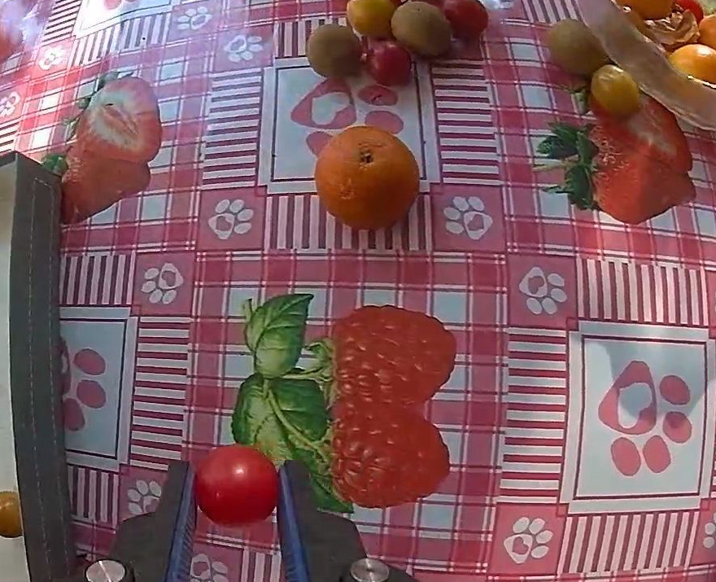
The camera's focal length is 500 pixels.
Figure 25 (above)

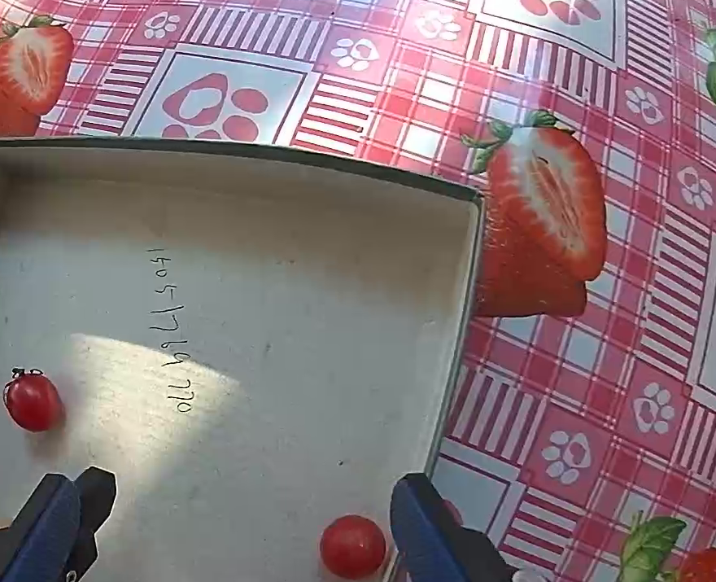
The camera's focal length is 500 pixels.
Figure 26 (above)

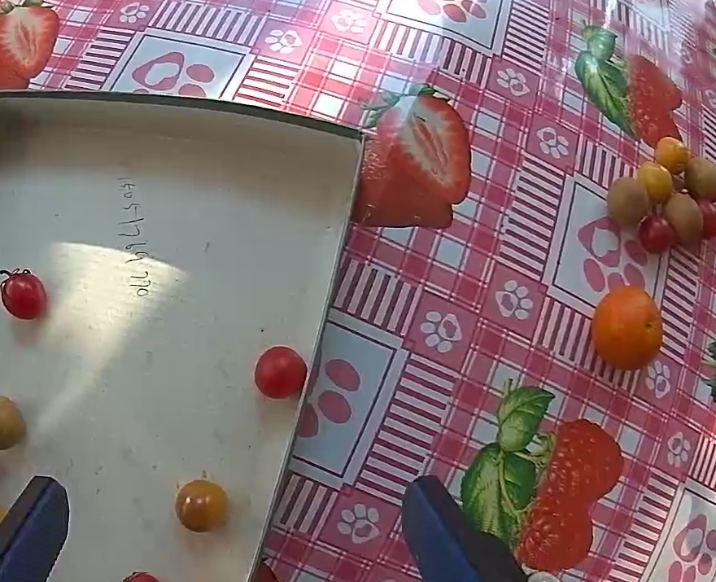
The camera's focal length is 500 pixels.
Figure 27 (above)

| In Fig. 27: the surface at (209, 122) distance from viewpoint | 216 millimetres |
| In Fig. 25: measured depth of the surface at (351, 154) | 173 millimetres |
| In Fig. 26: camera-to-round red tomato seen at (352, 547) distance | 139 millimetres |
